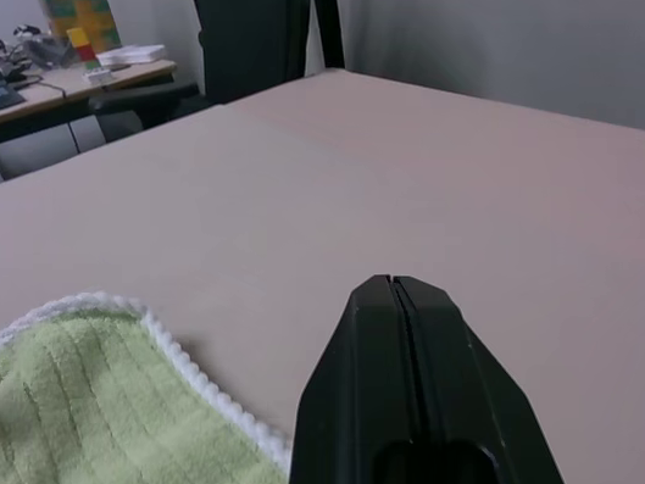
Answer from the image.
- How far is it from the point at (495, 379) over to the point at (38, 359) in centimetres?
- about 22.7 cm
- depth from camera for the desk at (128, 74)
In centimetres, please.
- about 118.5 cm
